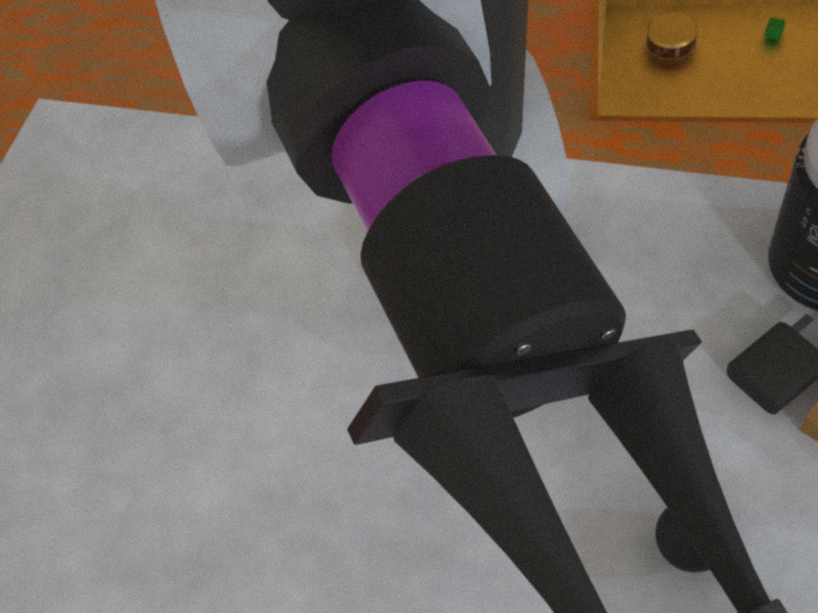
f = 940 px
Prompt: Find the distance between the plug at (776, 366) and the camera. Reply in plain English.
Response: Depth: 60.0 centimetres.

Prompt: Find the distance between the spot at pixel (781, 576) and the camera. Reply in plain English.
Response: Depth: 55.7 centimetres.

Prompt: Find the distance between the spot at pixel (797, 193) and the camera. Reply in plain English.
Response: Depth: 57.0 centimetres.

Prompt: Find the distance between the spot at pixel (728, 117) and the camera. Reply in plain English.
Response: Depth: 155.5 centimetres.

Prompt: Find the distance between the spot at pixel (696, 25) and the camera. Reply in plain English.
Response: Depth: 162.3 centimetres.

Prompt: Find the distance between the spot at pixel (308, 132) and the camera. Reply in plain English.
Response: Depth: 31.9 centimetres.

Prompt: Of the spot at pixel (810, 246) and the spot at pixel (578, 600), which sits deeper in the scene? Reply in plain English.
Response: The farther one is the spot at pixel (810, 246).

